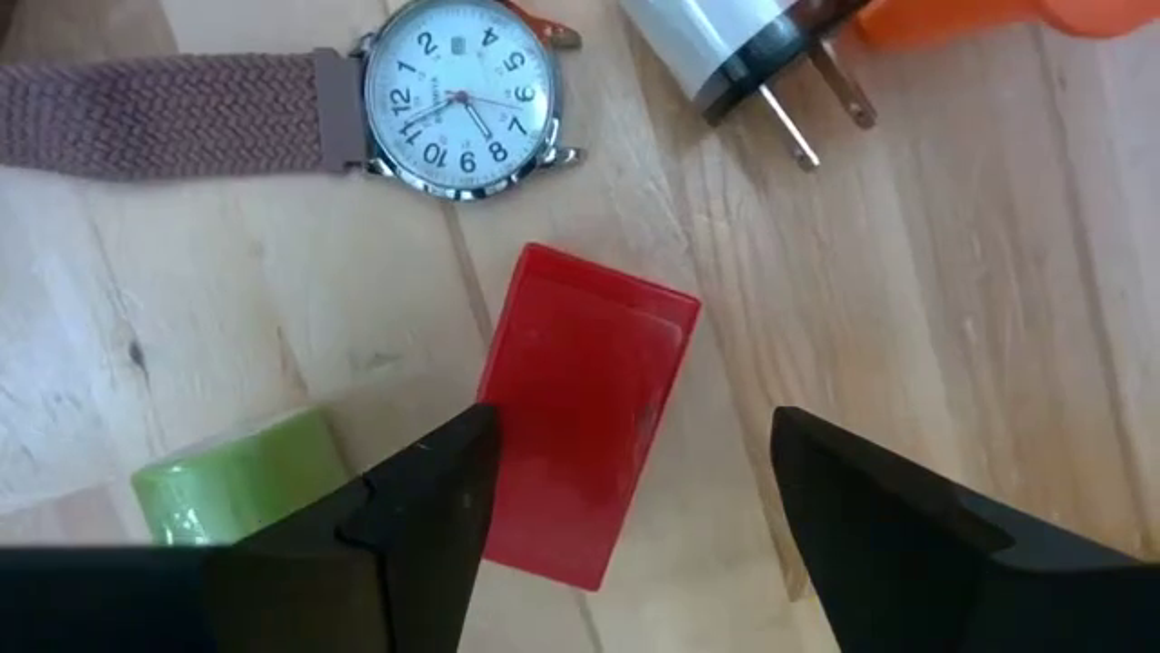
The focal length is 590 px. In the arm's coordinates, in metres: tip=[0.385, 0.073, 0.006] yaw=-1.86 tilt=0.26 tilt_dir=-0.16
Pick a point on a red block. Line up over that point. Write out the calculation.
Red block: pixel (586, 436)
Spot straight below the gripper: (638, 429)
Error right in the picture ≈ -0.010 m
Error up in the picture ≈ -0.002 m
Picture right, in the arm's axes = (cos(yaw), sin(yaw)) = (cos(-1.86), sin(-1.86)) = (-0.285, -0.958)
Picture up, in the arm's axes = (-sin(yaw), cos(yaw)) = (0.958, -0.285)
Move = error right × picture right + error up × picture up = -0.010 × (-0.285, -0.958) + (-0.002) × (0.958, -0.285) = (0.001, 0.010) m
Target = tip + move = (0.385, 0.073) + (0.001, 0.010) = (0.386, 0.083) m
Distance to move = √(0.001² + 0.010²) = 0.010 m
Lined up to begin with (within 0.02 m)? 0.010 < 0.02, so yes
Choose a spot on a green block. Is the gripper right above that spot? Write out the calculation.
Green block: pixel (236, 481)
Spot straight below the gripper: (638, 429)
Error right in the picture ≈ -0.071 m
Error up in the picture ≈ -0.008 m
Picture right, in the arm's axes = (cos(yaw), sin(yaw)) = (cos(-1.86), sin(-1.86)) = (-0.285, -0.958)
Picture up, in the arm's axes = (-sin(yaw), cos(yaw)) = (0.958, -0.285)
Move = error right × picture right + error up × picture up = -0.071 × (-0.285, -0.958) + (-0.008) × (0.958, -0.285) = (0.013, 0.070) m
Target = tip + move = (0.385, 0.073) + (0.013, 0.070) = (0.398, 0.143) m
Distance to move = √(0.013² + 0.070²) = 0.071 m
Lined up (within 0.02 m)? 0.071 ≥ 0.02, so no
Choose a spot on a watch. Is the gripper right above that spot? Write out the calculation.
Watch: pixel (454, 111)
Spot straight below the gripper: (638, 429)
Error right in the picture ≈ -0.035 m
Error up in the picture ≈ 0.059 m
Picture right, in the arm's axes = (cos(yaw), sin(yaw)) = (cos(-1.86), sin(-1.86)) = (-0.285, -0.958)
Picture up, in the arm's axes = (-sin(yaw), cos(yaw)) = (0.958, -0.285)
Move = error right × picture right + error up × picture up = -0.035 × (-0.285, -0.958) + 0.059 × (0.958, -0.285) = (0.066, 0.017) m
Target = tip + move = (0.385, 0.073) + (0.066, 0.017) = (0.451, 0.090) m
Distance to move = √(0.066² + 0.017²) = 0.068 m
Lined up (within 0.02 m)? 0.068 ≥ 0.02, so no
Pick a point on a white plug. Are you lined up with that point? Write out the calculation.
White plug: pixel (725, 53)
Spot straight below the gripper: (638, 429)
Error right in the picture ≈ 0.012 m
Error up in the picture ≈ 0.063 m
Picture right, in the arm's axes = (cos(yaw), sin(yaw)) = (cos(-1.86), sin(-1.86)) = (-0.285, -0.958)
Picture up, in the arm's axes = (-sin(yaw), cos(yaw)) = (0.958, -0.285)
Move = error right × picture right + error up × picture up = 0.012 × (-0.285, -0.958) + 0.063 × (0.958, -0.285) = (0.057, -0.029) m
Target = tip + move = (0.385, 0.073) + (0.057, -0.029) = (0.442, 0.044) m
Distance to move = √(0.057² + (-0.029)²) = 0.064 m
Lined up (within 0.02 m)? 0.064 ≥ 0.02, so no
